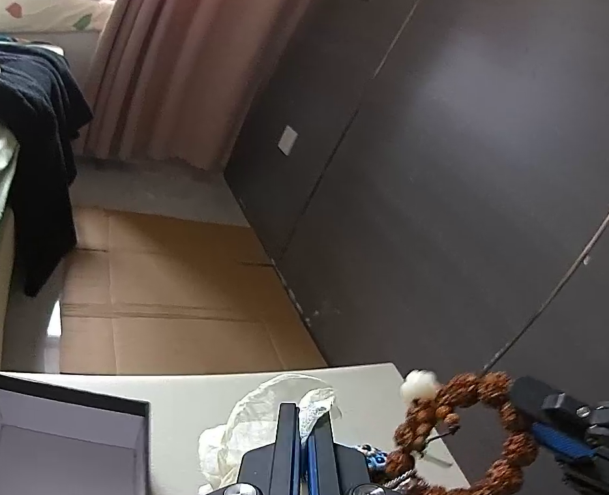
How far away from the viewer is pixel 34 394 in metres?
0.186

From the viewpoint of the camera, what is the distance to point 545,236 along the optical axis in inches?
24.90

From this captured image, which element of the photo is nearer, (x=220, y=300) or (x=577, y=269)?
(x=577, y=269)

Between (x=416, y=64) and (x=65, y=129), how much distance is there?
0.939m

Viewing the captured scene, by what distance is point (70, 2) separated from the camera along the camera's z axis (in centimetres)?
111.9

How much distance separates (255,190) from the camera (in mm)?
1554

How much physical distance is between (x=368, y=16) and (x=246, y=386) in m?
1.199

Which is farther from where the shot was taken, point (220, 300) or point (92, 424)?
point (220, 300)

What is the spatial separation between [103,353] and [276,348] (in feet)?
1.491

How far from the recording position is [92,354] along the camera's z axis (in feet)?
2.541

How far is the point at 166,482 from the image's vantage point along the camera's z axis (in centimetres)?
22.6

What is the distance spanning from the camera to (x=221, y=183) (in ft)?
5.816

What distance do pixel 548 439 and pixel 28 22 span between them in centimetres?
176.0

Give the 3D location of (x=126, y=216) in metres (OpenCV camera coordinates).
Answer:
(-0.596, -0.118, 1.259)

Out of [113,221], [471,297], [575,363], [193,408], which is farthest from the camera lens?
[113,221]

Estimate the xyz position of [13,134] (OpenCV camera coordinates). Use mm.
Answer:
(-511, -226, 561)

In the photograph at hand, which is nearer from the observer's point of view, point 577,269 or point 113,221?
point 577,269

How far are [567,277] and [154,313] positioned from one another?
92.6 cm

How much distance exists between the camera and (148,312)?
953 mm

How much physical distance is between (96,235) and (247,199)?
651mm

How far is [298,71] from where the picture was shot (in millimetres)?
1403

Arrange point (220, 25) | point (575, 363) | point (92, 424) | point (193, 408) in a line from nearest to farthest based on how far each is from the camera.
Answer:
1. point (92, 424)
2. point (193, 408)
3. point (575, 363)
4. point (220, 25)

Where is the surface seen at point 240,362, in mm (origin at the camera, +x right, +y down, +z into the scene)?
(-159, 280, 950)
